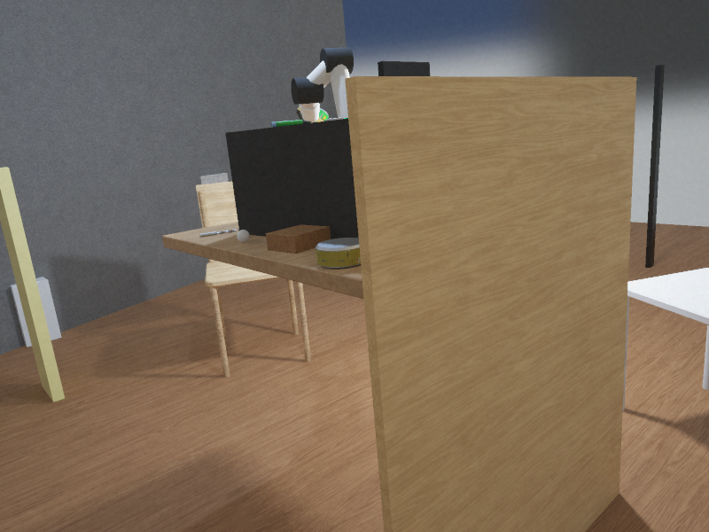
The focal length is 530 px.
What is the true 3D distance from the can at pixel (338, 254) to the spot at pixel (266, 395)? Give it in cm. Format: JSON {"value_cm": 153.6}
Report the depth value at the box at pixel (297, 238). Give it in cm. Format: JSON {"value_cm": 96.2}
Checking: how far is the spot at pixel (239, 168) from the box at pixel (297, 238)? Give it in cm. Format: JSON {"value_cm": 30.9}
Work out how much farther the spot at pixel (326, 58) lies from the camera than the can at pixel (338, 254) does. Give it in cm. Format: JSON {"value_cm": 63.3}
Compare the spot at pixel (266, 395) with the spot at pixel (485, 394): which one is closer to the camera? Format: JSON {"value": "spot at pixel (485, 394)"}
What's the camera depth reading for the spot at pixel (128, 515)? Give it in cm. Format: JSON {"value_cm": 154.3}
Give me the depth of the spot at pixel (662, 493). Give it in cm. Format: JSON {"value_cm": 144.1}
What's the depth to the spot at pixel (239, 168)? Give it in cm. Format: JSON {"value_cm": 117.3}
